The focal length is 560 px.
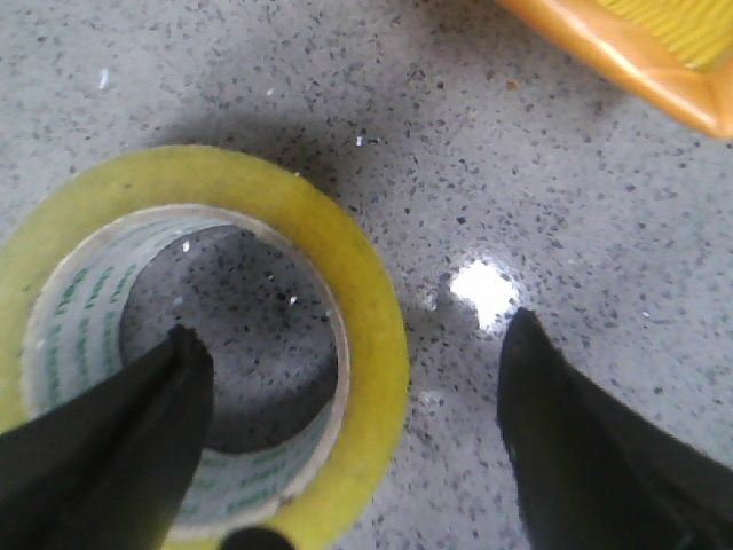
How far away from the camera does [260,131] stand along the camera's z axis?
0.619 ft

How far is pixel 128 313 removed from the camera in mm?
190

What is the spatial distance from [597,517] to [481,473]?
114mm

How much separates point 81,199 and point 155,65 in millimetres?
69

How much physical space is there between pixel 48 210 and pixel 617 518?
0.140 meters

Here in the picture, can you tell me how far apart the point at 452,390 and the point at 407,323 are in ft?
0.087

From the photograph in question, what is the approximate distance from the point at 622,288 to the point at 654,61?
87 millimetres

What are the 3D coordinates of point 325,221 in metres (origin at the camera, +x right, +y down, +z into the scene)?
(-0.010, -0.007, 0.140)

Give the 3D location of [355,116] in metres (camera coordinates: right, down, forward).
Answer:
(-0.004, -0.045, 0.188)

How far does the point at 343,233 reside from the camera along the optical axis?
0.141 m

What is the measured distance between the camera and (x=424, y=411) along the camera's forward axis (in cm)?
18.7

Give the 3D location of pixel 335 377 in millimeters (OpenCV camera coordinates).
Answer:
(-11, 43, 188)

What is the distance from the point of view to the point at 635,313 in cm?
18.5

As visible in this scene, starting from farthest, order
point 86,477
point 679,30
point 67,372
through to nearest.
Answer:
point 67,372
point 679,30
point 86,477

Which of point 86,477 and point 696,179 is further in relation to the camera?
point 696,179

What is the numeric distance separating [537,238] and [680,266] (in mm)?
47

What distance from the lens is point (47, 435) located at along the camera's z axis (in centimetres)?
7.1

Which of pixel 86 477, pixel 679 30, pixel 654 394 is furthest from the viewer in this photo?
pixel 654 394

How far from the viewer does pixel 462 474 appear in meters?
0.186

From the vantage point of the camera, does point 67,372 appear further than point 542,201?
No

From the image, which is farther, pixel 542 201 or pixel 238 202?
pixel 542 201

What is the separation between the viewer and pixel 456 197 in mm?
187

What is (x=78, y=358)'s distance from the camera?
6.45 inches
